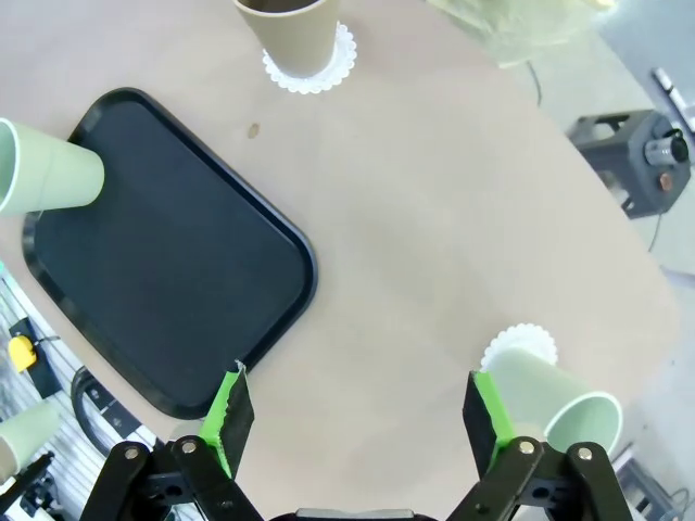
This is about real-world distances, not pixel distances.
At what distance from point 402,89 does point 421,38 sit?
0.07m

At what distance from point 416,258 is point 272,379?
0.660 ft

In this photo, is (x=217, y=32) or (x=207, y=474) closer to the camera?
(x=207, y=474)

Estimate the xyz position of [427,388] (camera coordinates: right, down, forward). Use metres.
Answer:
(0.087, 0.128, 0.417)

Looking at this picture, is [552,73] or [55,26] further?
[552,73]

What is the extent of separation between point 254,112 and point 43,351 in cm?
57.6

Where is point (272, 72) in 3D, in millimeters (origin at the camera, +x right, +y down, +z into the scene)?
(-80, -209, 367)

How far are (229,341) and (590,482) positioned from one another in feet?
1.24

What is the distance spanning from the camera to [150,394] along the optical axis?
0.40 m

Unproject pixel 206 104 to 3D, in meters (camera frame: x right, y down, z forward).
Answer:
(-0.150, -0.178, 0.371)

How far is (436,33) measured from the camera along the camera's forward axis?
1.197 feet

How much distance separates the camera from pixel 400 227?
1.290 feet

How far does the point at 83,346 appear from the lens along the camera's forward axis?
1.320 ft

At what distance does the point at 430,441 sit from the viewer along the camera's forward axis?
427 mm

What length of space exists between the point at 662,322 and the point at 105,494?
23.73 inches

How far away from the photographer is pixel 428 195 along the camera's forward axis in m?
0.39

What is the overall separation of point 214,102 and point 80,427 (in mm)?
620

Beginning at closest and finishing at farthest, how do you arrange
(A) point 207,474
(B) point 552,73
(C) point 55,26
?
(A) point 207,474, (C) point 55,26, (B) point 552,73

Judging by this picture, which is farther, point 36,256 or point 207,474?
point 36,256

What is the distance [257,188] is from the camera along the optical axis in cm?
38.5

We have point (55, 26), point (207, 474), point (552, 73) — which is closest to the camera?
point (207, 474)

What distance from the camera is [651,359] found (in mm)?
423

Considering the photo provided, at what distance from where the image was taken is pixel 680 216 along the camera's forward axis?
1.34 m
